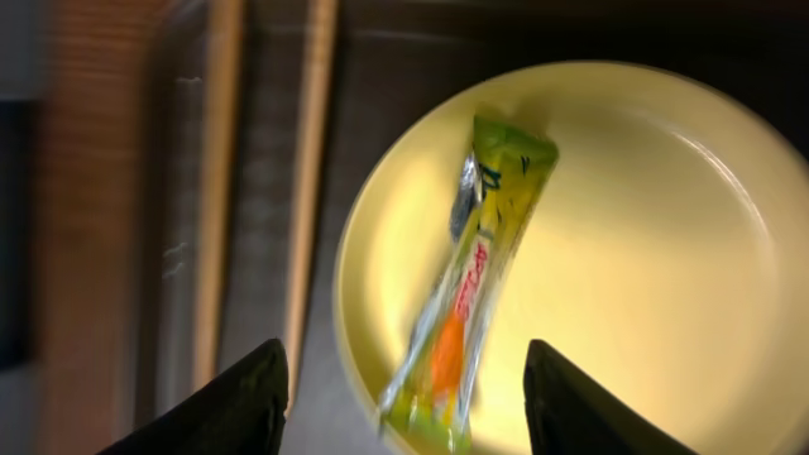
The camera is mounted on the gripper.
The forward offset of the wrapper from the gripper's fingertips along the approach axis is 8 centimetres.
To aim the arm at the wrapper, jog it 4 centimetres to the right and 3 centimetres up.
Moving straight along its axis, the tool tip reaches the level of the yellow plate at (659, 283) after 7 centimetres.
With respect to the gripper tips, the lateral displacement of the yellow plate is 11 centimetres to the right.
